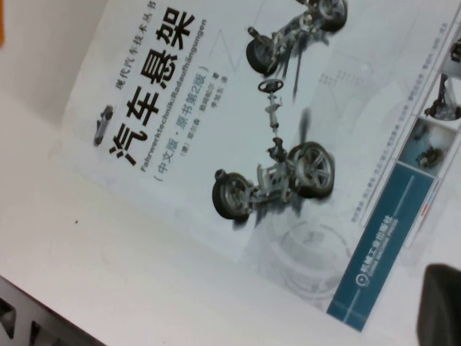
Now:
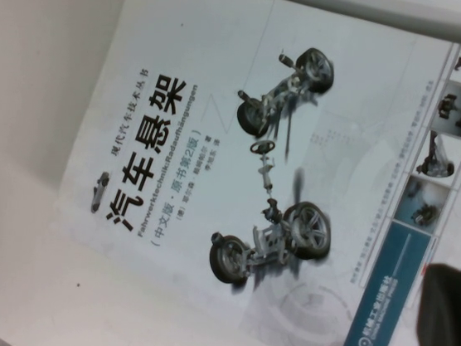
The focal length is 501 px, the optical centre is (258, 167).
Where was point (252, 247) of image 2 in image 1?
[255, 185]
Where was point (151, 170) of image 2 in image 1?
[156, 105]
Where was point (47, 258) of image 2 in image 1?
[45, 194]
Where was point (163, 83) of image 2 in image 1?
[171, 16]
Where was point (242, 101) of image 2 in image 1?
[252, 38]
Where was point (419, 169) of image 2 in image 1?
[427, 112]
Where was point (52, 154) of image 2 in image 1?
[52, 90]
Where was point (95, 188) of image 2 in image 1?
[99, 122]
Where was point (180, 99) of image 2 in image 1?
[188, 33]
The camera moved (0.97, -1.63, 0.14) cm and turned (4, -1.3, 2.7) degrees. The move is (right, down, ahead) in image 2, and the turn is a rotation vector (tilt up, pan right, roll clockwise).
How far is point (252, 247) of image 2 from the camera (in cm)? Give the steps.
Match in image 1: (255, 185)
Lens distortion: small
With the camera's turn undone = (255, 185) rotated by (-4, 1.3, -2.7) degrees = (268, 220)
Shift in y = 220 - 247 = -27 px
Pixels from centre = 220 - 167 = 53 px
Depth = (focal length * move down - pixels from centre * move ahead) / shift = (501 * (-1.63) - 53 * 0.14) / (-27) = (-816.63 - 7.42) / (-27) = -824.05 / (-27) = 30.5 cm
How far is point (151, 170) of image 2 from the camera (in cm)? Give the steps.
Match in image 1: (156, 105)
Lens distortion: small
With the camera's turn undone = (156, 105) rotated by (-4, 1.3, -2.7) degrees = (166, 145)
Shift in y = 145 - 170 = -25 px
Pixels from centre = 145 - 167 = -22 px
Depth = (focal length * move down - pixels from centre * move ahead) / shift = (501 * (-1.63) - (-22) * 0.14) / (-25) = (-816.63 - (-3.08)) / (-25) = -813.55 / (-25) = 32.5 cm
